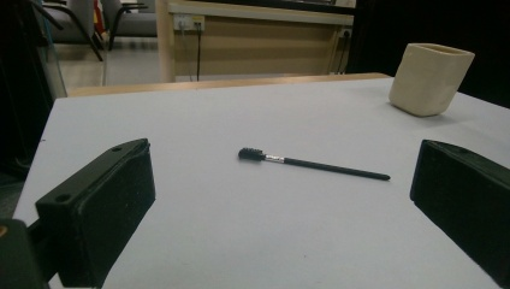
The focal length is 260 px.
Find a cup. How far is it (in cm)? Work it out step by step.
Position in the image: (434, 64)
Edges: (400, 67), (457, 89)
Apparent size = sqrt((457 - 400)^2 + (89 - 67)^2) = 61 px
True size: about 9.8 cm
Depth = focal length * true size / apparent size = 260 * 9.8 / 61 = 41.8 cm
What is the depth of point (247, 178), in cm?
25.9
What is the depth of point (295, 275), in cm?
17.7
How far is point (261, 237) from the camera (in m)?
0.201
